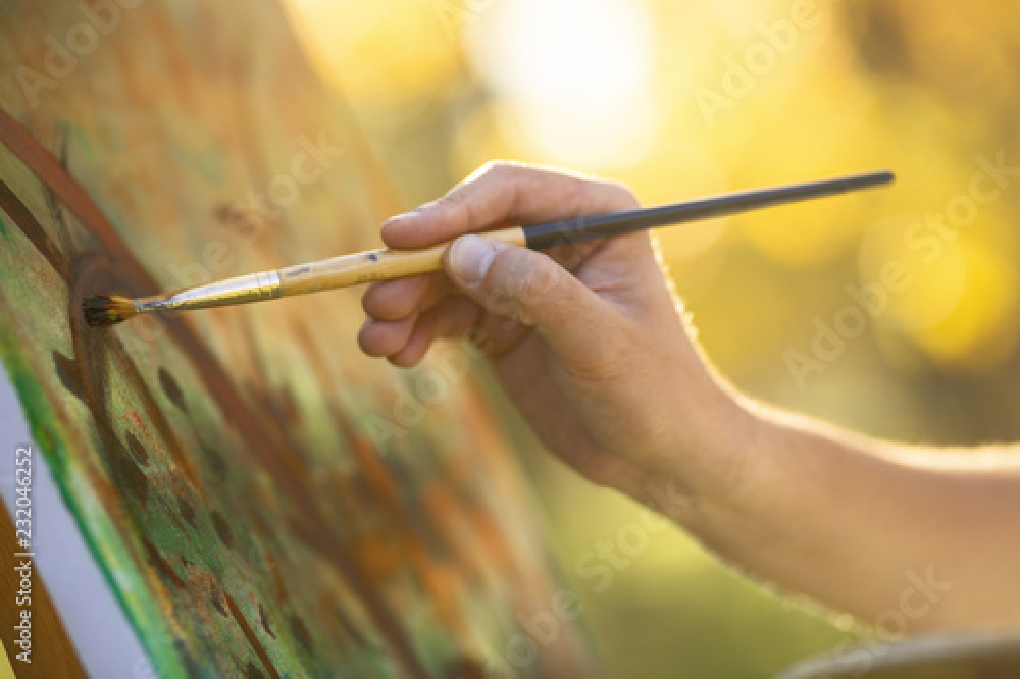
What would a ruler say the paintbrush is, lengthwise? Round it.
26 centimetres

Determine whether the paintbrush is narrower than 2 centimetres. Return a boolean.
true

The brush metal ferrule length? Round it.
5 centimetres

